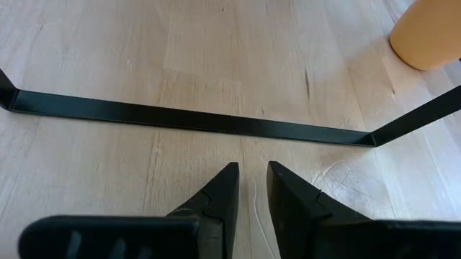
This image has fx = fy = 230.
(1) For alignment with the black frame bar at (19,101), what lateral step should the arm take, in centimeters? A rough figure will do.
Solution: 10 cm left.
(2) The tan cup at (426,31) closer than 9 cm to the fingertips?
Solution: Nope.
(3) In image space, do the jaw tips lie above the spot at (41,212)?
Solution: Yep.
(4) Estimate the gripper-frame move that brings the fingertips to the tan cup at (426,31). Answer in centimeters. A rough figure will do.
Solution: 16 cm right / 7 cm up / 12 cm forward.
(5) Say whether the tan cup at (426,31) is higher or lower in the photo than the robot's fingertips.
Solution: Higher.
